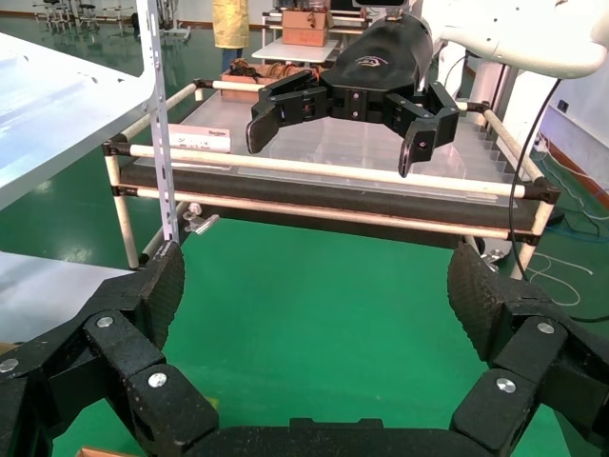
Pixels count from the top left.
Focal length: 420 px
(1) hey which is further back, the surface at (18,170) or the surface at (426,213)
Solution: The surface at (426,213)
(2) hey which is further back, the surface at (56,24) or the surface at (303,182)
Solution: The surface at (56,24)
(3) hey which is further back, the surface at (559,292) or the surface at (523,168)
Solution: The surface at (559,292)
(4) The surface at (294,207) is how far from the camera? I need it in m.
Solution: 1.033 metres
